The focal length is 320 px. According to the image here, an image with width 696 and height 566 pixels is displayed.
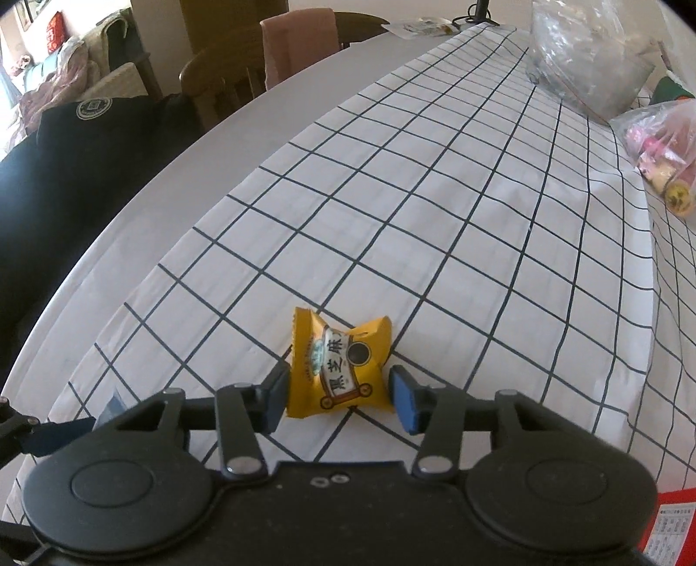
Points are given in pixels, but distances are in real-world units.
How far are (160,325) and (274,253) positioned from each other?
8.9 centimetres

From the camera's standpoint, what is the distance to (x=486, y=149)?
26.0 centimetres

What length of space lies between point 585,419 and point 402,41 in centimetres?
58.0

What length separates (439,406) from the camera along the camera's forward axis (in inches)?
3.16

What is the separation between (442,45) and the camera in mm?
391

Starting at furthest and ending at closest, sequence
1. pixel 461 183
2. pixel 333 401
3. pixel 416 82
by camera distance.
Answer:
pixel 416 82 > pixel 461 183 > pixel 333 401

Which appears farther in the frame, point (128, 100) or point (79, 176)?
point (128, 100)

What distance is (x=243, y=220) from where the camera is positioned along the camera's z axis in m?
0.222

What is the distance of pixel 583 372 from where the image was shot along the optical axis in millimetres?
160

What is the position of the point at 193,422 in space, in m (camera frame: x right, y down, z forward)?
(-0.043, 0.037, 0.082)

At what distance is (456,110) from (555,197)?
0.145m

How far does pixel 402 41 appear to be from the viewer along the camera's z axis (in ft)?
1.385

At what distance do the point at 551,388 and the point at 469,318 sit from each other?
0.068 meters

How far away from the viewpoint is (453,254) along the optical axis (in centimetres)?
20.3

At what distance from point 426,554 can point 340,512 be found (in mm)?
16

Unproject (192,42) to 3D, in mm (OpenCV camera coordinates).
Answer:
(-872, -1471, 1293)

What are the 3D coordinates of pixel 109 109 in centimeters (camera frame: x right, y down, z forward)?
(-40.9, -32.7, 38.5)

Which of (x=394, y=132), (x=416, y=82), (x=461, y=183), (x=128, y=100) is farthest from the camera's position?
(x=128, y=100)

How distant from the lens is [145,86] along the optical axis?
1.154 meters

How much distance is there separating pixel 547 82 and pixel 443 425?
1.723 feet

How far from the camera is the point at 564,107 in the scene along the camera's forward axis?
1.068 feet

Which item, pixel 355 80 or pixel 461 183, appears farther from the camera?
pixel 355 80

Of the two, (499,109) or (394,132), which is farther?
(499,109)
